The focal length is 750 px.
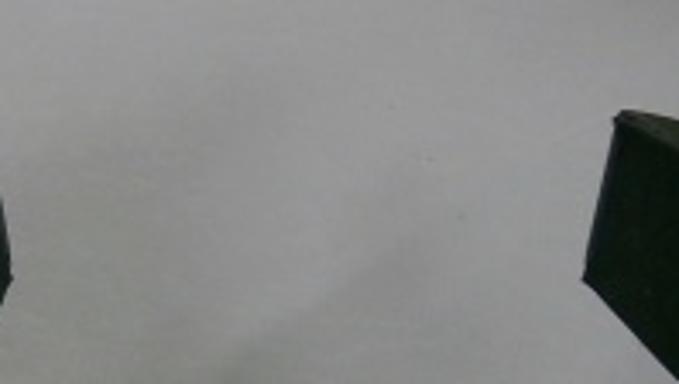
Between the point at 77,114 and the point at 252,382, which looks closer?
the point at 252,382

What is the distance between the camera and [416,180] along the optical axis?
0.180m

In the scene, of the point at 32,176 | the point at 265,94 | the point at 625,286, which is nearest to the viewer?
the point at 625,286

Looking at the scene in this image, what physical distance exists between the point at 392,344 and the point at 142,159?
0.237 ft

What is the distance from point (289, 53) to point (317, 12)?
0.018 m

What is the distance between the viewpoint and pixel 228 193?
171 mm

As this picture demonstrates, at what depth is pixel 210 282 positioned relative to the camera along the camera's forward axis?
158mm

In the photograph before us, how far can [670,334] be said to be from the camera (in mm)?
92

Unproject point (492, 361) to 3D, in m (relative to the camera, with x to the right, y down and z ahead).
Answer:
(0.031, 0.035, 0.156)

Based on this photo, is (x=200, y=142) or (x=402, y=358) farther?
(x=200, y=142)

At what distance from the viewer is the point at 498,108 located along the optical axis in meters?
0.196

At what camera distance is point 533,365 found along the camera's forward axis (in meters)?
0.157

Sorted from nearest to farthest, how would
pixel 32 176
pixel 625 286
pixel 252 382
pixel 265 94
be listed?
pixel 625 286, pixel 252 382, pixel 32 176, pixel 265 94

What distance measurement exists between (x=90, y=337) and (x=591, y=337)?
0.343 ft

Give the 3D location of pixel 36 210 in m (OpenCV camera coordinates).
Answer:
(-0.069, 0.004, 0.162)

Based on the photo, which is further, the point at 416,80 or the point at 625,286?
the point at 416,80

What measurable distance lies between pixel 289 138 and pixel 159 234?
4.1 cm

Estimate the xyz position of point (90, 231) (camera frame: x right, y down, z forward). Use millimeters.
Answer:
(-56, 9, 161)

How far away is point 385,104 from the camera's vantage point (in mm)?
192

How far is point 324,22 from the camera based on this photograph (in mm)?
206

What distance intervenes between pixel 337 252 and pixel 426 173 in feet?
0.104

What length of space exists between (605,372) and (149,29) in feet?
0.455

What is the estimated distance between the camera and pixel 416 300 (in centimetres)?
16.2
